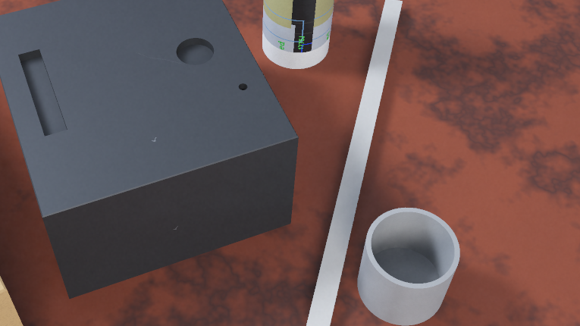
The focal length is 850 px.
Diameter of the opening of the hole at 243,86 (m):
0.005
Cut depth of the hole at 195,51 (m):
0.005
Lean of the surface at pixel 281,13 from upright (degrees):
0
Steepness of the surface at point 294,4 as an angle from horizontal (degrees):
90
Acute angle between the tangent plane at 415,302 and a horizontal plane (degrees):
90
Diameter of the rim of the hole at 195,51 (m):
0.020
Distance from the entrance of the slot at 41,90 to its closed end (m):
0.005
